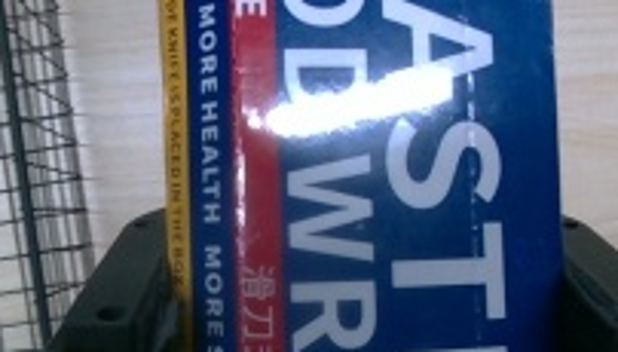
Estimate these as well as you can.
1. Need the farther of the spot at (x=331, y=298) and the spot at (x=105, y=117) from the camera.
the spot at (x=105, y=117)
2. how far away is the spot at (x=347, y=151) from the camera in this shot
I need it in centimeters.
7.3 centimetres
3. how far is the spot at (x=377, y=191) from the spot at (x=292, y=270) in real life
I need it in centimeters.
1.3 centimetres
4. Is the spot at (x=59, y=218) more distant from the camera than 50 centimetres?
no
